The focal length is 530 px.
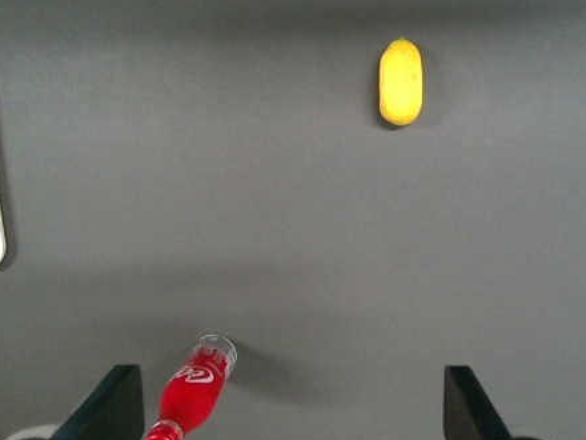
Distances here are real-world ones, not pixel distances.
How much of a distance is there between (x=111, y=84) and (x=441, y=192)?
1.229 feet

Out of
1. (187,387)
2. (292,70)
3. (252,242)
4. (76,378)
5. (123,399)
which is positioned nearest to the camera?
(123,399)

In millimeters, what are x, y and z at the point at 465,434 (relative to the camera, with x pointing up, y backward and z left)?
(-49, -122, -40)

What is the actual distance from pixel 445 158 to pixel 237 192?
228 millimetres

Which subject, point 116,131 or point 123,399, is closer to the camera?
point 123,399

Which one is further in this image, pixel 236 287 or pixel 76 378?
pixel 76 378

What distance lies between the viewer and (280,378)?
2.032 feet

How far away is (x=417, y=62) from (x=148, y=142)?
0.298 meters

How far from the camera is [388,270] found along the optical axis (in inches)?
23.08

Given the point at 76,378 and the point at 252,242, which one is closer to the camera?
the point at 252,242

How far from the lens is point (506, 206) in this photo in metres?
0.561

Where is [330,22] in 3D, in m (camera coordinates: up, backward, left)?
(0.207, -0.543, -0.040)

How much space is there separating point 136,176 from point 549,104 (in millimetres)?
450

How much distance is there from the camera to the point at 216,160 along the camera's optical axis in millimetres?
580

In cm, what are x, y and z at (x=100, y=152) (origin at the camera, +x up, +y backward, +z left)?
(7.4, -59.0, 21.0)

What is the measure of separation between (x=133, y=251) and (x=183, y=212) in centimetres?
7.2

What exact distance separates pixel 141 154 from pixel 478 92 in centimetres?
36.8

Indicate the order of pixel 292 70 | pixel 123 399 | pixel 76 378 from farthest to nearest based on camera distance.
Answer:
pixel 76 378, pixel 292 70, pixel 123 399

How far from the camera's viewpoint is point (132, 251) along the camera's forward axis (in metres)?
0.607

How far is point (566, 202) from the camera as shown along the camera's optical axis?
0.555 m

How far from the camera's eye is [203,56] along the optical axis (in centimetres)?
56.1

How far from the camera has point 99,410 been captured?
122mm

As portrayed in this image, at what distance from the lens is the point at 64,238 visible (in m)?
0.611
